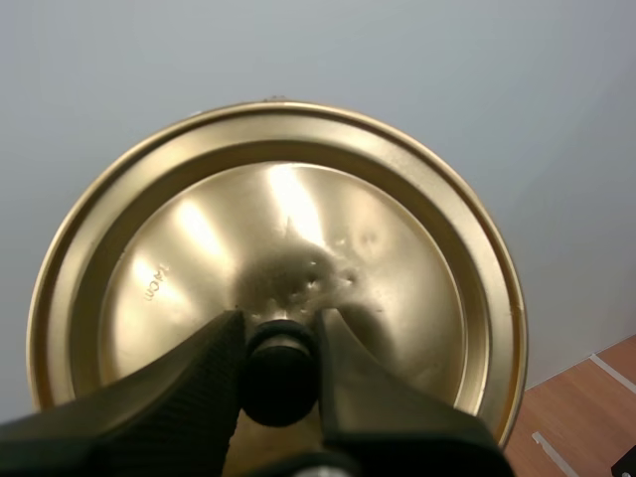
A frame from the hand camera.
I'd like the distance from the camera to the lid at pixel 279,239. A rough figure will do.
It's 15 centimetres away.
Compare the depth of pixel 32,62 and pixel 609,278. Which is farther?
That's pixel 609,278.
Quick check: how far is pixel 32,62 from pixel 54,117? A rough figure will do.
Around 3 centimetres, point to point.
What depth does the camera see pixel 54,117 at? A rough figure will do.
24 centimetres.
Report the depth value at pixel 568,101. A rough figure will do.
It's 39 centimetres away.
